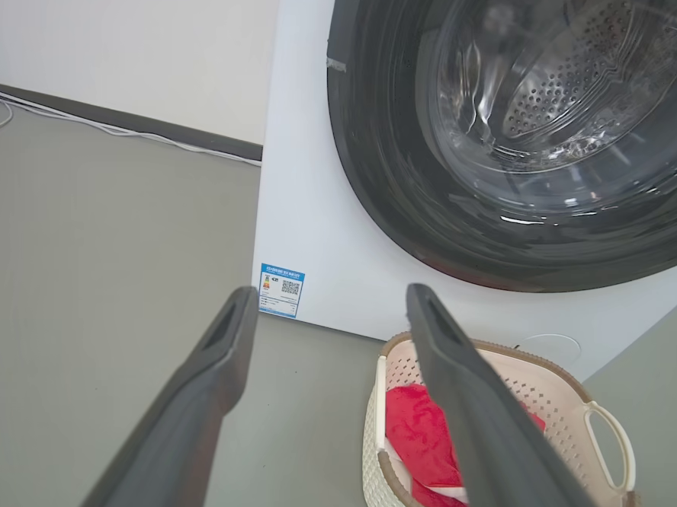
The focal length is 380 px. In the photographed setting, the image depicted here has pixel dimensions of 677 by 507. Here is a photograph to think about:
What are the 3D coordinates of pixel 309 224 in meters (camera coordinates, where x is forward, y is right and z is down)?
(0.504, -0.041, -0.038)

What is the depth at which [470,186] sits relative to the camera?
0.438m

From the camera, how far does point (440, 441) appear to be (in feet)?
1.600

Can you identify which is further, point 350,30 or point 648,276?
point 648,276

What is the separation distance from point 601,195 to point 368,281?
309mm

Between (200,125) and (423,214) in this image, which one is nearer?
(423,214)

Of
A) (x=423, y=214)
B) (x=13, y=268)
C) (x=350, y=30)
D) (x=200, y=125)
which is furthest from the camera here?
(x=200, y=125)

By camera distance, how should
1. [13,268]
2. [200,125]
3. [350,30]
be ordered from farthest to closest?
[200,125] > [13,268] > [350,30]

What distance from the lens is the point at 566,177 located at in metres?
0.431

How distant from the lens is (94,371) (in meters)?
0.523

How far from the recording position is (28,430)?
1.475ft

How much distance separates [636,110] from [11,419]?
2.688 ft

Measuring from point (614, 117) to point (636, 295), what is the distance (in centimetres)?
25.0

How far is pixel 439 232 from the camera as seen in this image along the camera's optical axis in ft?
1.502

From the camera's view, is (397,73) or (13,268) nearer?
(397,73)

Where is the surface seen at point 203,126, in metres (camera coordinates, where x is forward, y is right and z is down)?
(1.094, -0.404, -0.376)

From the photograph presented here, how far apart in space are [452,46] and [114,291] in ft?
2.043

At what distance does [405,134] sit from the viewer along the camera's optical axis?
39.7cm

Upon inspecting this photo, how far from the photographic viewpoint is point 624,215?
1.325ft

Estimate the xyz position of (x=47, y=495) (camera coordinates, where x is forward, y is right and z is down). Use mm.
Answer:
(400, -320, 268)

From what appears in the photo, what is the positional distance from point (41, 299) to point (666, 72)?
34.78 inches

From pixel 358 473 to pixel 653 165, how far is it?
0.512 meters

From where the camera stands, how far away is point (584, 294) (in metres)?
0.509
